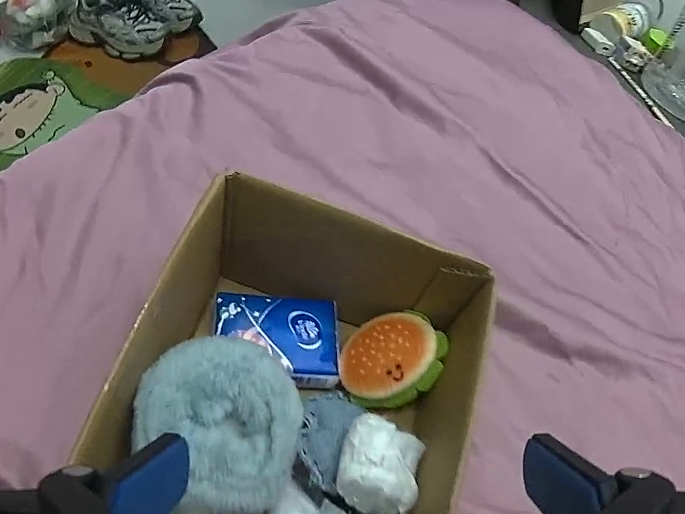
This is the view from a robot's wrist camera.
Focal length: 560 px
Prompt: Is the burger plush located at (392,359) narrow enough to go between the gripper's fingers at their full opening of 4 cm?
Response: No.

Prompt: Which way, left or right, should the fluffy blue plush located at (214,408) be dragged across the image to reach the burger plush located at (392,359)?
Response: Right.

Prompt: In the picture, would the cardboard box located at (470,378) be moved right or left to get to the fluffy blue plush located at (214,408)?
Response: Left.

